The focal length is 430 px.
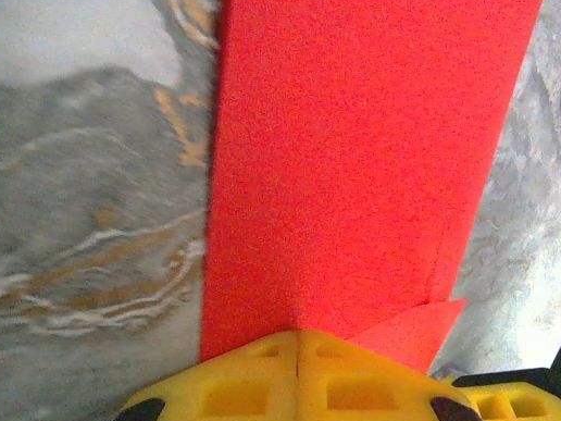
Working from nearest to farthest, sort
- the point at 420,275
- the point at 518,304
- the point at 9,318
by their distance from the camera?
the point at 9,318 → the point at 420,275 → the point at 518,304

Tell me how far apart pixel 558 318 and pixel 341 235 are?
1.178 ft

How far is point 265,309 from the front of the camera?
0.276ft

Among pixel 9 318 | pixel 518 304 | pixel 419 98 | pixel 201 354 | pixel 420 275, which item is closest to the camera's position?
pixel 9 318

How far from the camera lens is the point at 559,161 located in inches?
8.04

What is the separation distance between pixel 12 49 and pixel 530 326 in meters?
0.321

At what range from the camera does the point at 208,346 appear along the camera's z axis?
77 millimetres

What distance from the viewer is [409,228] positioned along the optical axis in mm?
115

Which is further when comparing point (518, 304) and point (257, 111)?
point (518, 304)

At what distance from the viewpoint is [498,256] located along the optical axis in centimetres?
18.3

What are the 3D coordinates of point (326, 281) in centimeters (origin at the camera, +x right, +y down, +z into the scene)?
(1.0, 1.6, 9.6)

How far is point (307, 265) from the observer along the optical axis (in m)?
0.088

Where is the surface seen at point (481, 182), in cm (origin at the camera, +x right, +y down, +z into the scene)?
(6.8, -1.0, 14.2)

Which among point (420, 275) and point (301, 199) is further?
point (420, 275)

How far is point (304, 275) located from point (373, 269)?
26 mm

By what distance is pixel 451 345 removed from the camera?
6.94 inches

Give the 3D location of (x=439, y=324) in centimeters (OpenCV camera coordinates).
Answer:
(5.8, 4.2, 15.6)

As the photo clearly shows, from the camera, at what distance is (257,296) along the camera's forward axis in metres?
0.081

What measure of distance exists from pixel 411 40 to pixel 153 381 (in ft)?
0.269

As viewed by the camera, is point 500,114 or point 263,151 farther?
point 500,114

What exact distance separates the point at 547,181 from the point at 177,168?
0.200 meters

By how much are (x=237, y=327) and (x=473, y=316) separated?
14.1 cm

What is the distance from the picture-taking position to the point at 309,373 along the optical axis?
71mm
